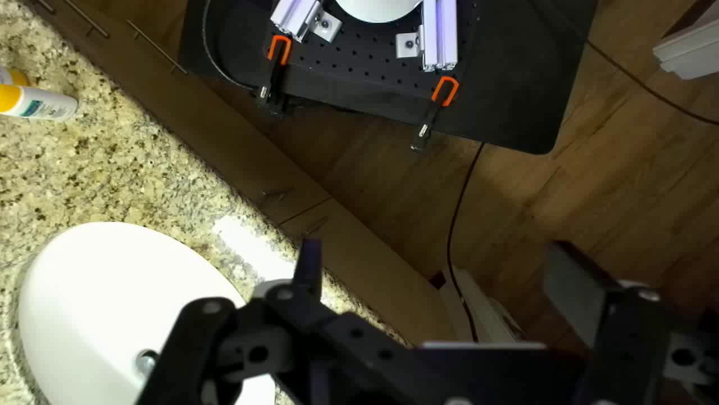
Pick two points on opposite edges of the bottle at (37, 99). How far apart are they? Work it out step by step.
Physical size ≈ 3.6 cm
Opposite edges: (36, 118), (39, 89)
Size in the image = √((39 − 36)² + (118 − 89)²) = 29 px
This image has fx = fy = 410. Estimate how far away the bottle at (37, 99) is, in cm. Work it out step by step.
Depth = focal length × physical size ÷ size in the image = 410 × 3.6 ÷ 29 = 50.9 cm
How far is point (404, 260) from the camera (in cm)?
152.3
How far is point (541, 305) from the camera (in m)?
1.49
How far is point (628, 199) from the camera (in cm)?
142.9
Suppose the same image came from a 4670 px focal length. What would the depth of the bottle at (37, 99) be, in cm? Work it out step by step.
Depth = focal length × physical size ÷ size in the image = 4670 × 3.6 ÷ 29 = 579.7 cm
